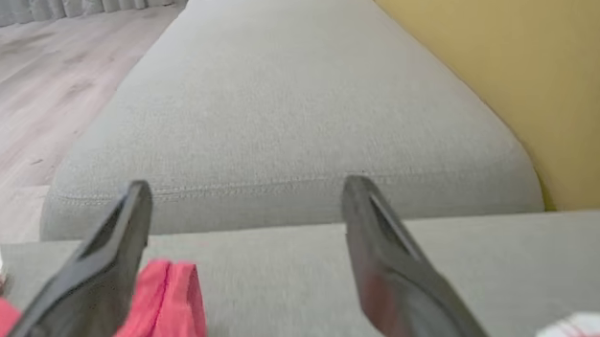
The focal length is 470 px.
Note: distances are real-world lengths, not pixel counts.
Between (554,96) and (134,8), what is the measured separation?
3.34 m

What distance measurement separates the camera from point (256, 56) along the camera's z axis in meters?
0.76

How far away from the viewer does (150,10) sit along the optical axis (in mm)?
3209

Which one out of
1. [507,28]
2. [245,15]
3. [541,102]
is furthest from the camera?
[245,15]

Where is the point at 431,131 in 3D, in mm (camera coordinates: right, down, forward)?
(141, -40, 536)

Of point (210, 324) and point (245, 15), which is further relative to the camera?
point (245, 15)

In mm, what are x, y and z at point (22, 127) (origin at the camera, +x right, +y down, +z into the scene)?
(-951, -139, 1519)

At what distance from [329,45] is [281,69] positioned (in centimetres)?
14.3

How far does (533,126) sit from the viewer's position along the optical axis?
561mm

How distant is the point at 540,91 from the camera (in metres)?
0.55

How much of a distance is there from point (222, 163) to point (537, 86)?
356 mm

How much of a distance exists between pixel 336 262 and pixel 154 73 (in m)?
0.55

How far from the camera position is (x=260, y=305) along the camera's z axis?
0.28m

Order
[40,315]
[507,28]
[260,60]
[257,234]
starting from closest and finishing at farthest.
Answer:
[40,315], [257,234], [507,28], [260,60]

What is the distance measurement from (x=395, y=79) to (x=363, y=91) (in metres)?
0.07

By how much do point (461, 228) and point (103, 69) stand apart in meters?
2.02

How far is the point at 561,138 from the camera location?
1.705 feet

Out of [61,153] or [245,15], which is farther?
[61,153]

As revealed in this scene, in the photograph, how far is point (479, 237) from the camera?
1.124 ft

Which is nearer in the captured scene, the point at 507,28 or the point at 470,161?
the point at 470,161

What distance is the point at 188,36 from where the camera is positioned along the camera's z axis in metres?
0.95

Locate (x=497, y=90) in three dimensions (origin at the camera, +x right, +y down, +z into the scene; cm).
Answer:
(25.2, -10.1, 64.2)

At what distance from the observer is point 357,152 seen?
509 millimetres
